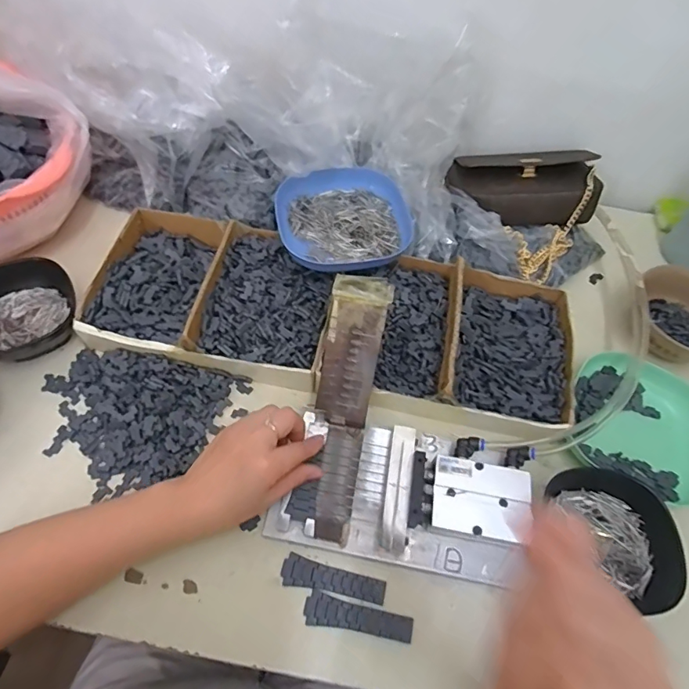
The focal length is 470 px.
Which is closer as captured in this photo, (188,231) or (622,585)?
(622,585)

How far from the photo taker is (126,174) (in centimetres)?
57.8

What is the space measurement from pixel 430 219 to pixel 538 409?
0.241 meters

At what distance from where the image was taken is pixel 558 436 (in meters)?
0.434

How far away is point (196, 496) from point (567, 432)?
326 mm

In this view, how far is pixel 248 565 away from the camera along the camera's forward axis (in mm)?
392

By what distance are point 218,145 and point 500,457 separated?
466mm

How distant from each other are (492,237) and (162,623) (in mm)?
487

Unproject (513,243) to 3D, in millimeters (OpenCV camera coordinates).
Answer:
(194, -116, 541)

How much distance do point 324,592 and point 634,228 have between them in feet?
1.988

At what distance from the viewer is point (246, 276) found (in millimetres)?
493

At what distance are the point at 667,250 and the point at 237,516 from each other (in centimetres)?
60.1

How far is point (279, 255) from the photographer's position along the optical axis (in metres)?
0.517

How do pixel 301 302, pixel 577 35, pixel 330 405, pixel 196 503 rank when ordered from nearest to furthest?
pixel 196 503, pixel 330 405, pixel 301 302, pixel 577 35

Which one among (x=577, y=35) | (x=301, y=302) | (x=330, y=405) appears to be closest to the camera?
(x=330, y=405)

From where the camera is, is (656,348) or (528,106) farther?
(528,106)

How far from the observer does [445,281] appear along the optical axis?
521 millimetres

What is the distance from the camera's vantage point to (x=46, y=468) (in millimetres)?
465

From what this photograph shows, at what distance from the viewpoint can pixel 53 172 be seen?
46.0 centimetres

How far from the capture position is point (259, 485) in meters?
0.363

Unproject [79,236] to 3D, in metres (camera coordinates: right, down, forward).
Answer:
(-0.314, -0.129, 0.559)

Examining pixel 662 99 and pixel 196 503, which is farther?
pixel 662 99

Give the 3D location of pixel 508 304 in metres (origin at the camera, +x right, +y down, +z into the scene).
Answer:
(0.181, -0.044, 0.519)
